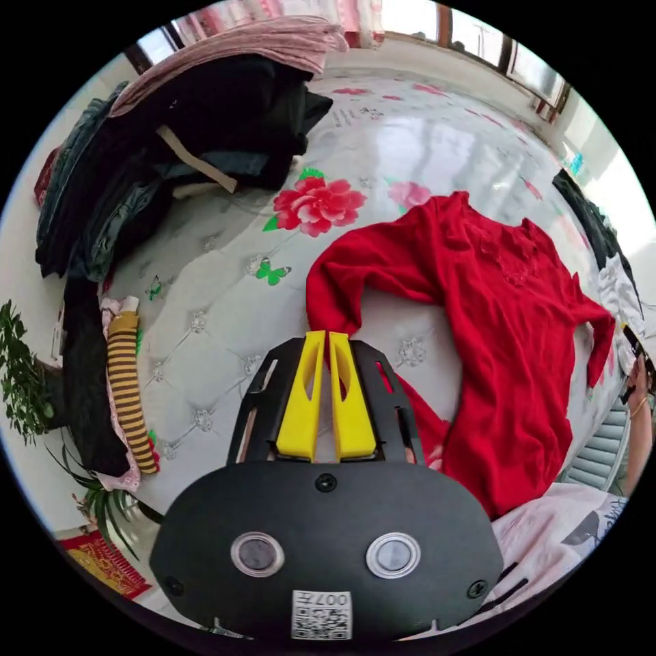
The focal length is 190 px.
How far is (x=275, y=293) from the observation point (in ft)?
1.002

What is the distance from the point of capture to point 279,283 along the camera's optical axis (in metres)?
0.308

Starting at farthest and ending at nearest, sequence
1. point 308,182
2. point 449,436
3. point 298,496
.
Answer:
point 308,182 > point 449,436 > point 298,496

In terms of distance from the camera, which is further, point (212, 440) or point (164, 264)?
point (164, 264)

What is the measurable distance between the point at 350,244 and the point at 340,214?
8.8cm

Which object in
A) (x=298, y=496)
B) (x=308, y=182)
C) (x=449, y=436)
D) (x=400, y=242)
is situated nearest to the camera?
(x=298, y=496)

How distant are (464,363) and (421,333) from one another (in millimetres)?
85

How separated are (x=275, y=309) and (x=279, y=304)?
0.43 inches

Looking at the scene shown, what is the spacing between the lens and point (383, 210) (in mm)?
318

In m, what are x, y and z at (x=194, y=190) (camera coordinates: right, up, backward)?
(-0.374, 0.386, -0.358)

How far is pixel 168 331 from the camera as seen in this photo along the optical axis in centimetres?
31.3

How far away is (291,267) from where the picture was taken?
31.1 cm

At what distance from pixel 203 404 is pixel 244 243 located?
1.017ft

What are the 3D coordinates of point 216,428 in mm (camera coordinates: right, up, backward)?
(-200, -168, -275)

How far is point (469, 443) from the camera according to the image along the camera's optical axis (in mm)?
222

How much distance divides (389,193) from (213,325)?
0.429 meters

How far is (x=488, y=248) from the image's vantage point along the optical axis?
10.81 inches

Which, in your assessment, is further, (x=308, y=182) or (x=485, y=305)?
(x=308, y=182)

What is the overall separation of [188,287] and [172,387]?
8.08 inches

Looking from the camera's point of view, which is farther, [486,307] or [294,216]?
[294,216]

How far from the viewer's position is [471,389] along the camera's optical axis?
24.5 centimetres

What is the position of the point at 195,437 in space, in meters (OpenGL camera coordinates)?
(-0.254, -0.197, -0.274)

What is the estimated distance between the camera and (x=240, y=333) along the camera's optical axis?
299mm
